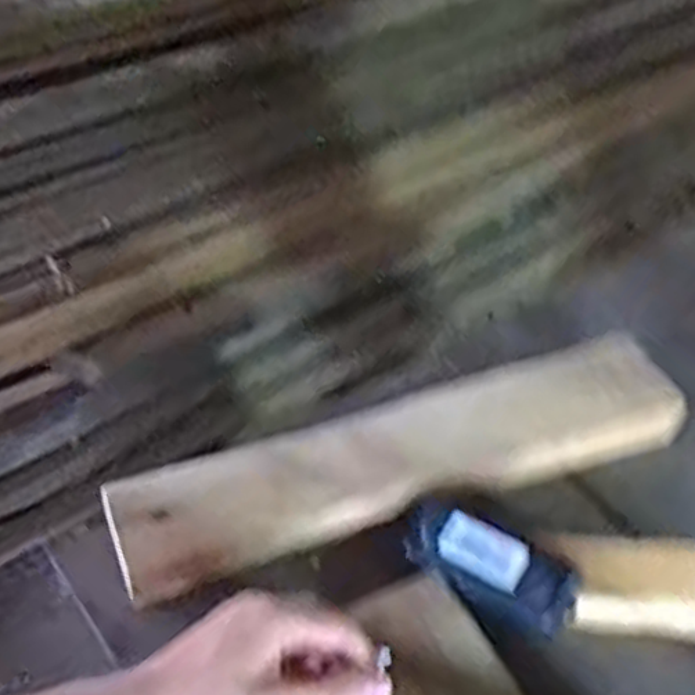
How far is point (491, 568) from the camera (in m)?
0.57
